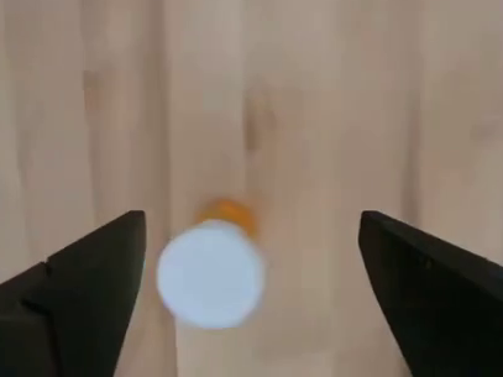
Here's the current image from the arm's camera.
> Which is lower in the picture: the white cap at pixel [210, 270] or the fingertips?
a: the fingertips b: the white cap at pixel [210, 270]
b: the white cap at pixel [210, 270]
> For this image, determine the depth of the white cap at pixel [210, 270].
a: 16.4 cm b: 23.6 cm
a: 16.4 cm
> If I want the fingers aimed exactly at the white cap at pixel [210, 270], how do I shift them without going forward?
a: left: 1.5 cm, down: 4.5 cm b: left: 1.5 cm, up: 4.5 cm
a: left: 1.5 cm, down: 4.5 cm
